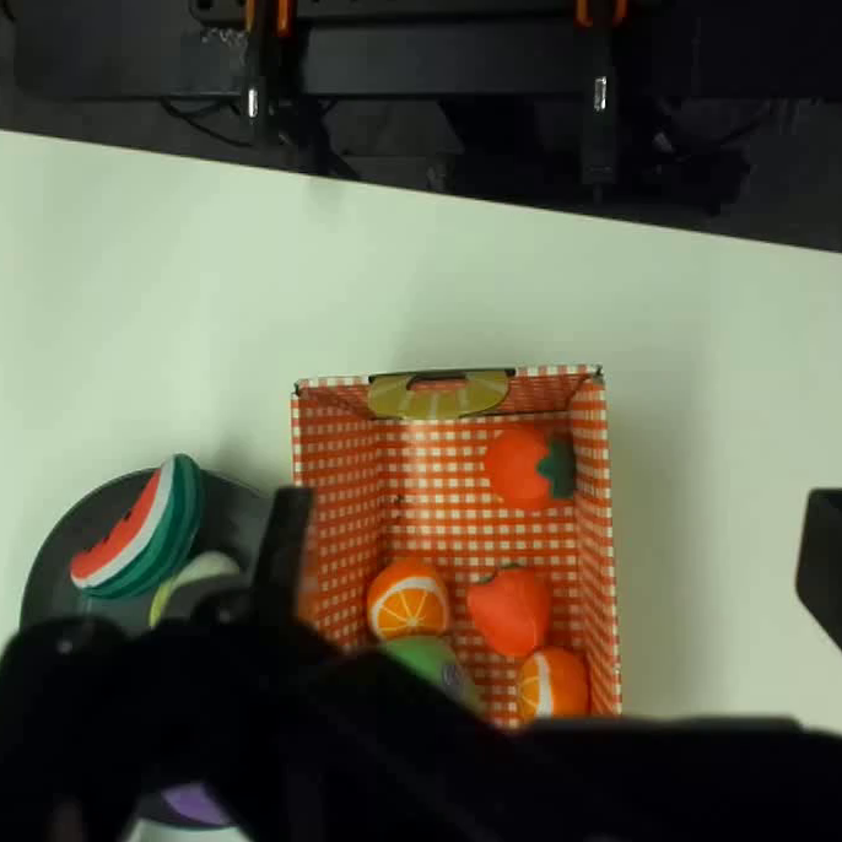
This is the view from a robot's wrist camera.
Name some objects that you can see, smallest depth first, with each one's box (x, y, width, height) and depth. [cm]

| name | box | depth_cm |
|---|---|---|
| toy orange half | [518, 647, 70, 75] | 53.9 |
| toy tomato | [484, 425, 90, 86] | 54.0 |
| toy tomato | [466, 566, 85, 93] | 54.8 |
| toy orange half | [367, 558, 83, 81] | 56.7 |
| toy watermelon slice | [70, 455, 133, 144] | 58.6 |
| red checkered box | [291, 366, 330, 362] | 61.6 |
| black pan | [20, 469, 251, 359] | 63.5 |

